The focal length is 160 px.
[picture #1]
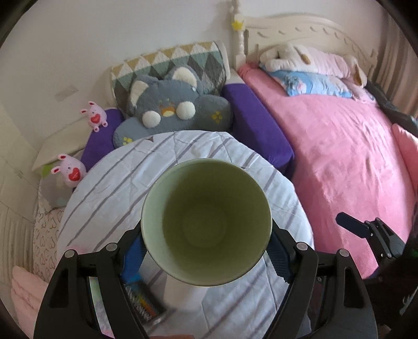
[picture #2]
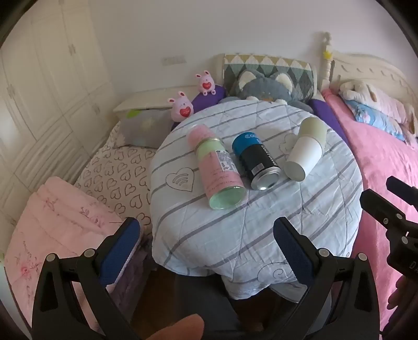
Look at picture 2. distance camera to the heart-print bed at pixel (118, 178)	38.9 inches
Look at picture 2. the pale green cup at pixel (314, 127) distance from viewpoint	12.0 inches
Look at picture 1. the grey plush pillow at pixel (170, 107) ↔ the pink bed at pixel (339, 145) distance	31.3 inches
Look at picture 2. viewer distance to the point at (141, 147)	45.7 inches
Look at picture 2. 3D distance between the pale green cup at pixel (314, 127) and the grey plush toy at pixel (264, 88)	27.9 inches
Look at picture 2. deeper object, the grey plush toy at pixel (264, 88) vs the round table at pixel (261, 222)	the grey plush toy
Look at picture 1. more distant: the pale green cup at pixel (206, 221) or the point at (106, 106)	the point at (106, 106)
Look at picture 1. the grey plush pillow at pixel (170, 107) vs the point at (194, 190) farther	the grey plush pillow at pixel (170, 107)
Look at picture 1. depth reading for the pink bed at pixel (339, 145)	19.2 inches
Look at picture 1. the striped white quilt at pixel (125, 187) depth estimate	12.4 inches
